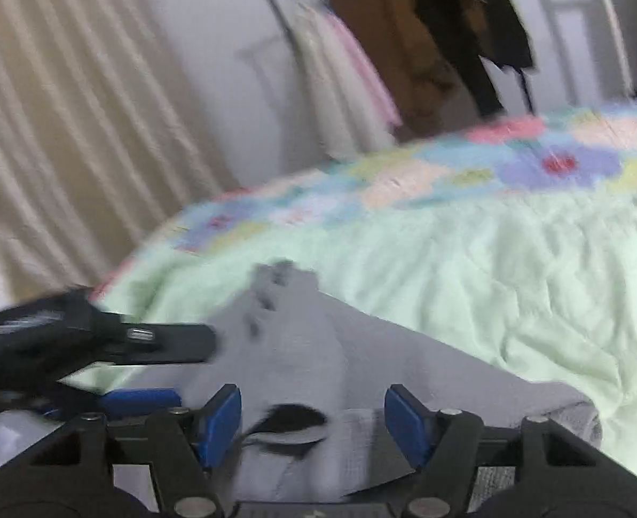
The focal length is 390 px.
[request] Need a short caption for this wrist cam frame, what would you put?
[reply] Gripper over grey cloth on a bed
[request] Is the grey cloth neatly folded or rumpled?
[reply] Rumpled
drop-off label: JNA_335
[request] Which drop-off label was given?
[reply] The drop-off label is JNA_335.
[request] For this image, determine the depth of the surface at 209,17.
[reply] The depth is 126.8cm.
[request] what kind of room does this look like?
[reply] A bedroom
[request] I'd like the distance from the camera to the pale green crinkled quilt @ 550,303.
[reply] 24.0cm or so.
